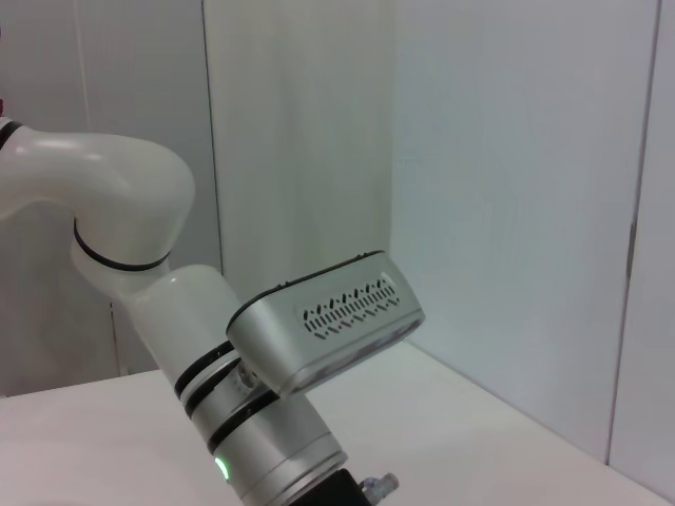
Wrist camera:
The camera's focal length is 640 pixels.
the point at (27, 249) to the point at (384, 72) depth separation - 0.5 m
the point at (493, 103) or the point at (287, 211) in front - the point at (493, 103)
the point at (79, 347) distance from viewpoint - 1.8 m
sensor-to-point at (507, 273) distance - 0.7 m
